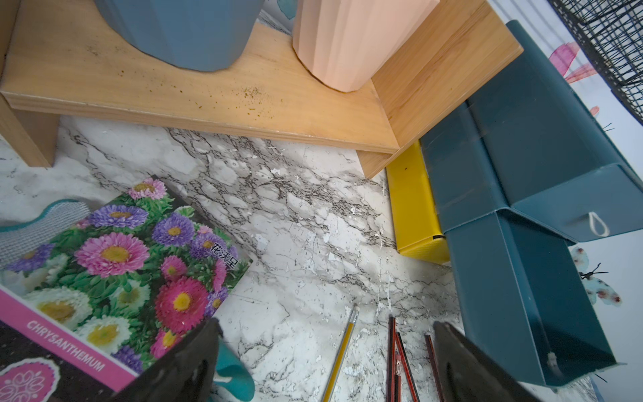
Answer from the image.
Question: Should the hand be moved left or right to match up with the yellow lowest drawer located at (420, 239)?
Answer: right

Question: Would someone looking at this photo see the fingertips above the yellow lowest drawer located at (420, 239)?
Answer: no

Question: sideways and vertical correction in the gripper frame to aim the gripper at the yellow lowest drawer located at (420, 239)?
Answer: right by 12.4 centimeters; down by 8.1 centimeters

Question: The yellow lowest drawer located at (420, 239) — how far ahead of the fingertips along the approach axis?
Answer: ~17.9 centimeters

